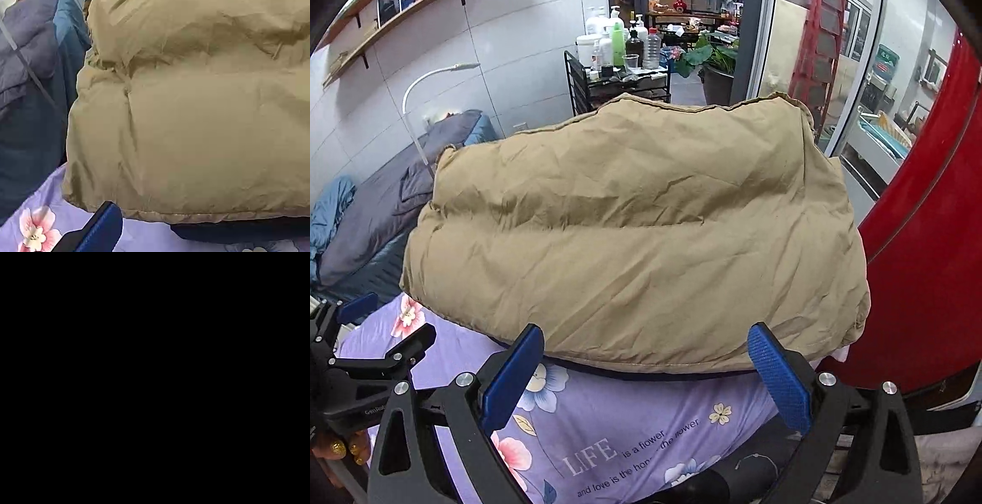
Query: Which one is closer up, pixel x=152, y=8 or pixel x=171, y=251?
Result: Pixel x=152, y=8.
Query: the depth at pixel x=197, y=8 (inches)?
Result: 8.2 inches.
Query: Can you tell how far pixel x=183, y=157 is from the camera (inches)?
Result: 7.6 inches.
